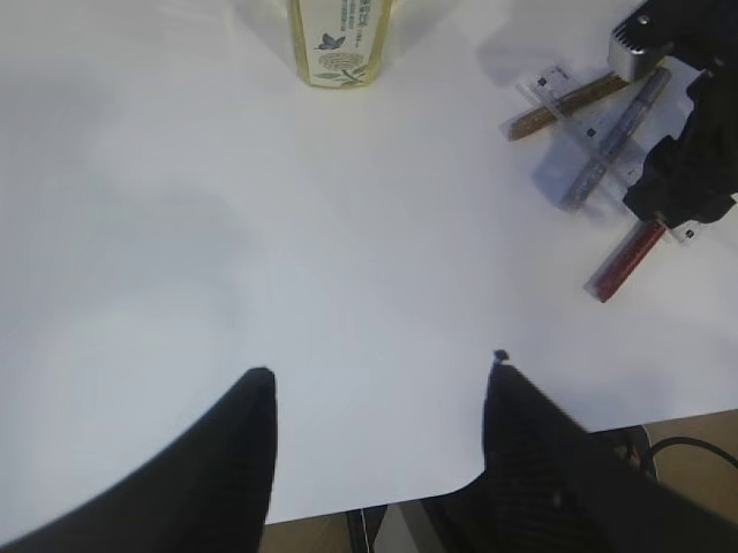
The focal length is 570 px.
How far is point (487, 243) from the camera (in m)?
0.408
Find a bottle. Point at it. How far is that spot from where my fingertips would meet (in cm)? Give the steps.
Where the fingertips would meet: at (380, 407), depth ~ 12.0 cm
Bottle: at (339, 35), depth ~ 32.8 cm
Forward = object depth - fingertip depth = 32.8 - 12.0 = 20.8 cm
Right of the fingertips ~ -2.0 cm
Down from the fingertips ~ -16.0 cm
Total distance = sqrt(forward**2 + right**2 + down**2) = sqrt(20.8**2 + (-2.0)**2 + (-16.0)**2) = 26.3 cm
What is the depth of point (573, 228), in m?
0.414
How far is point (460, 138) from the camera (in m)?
0.414
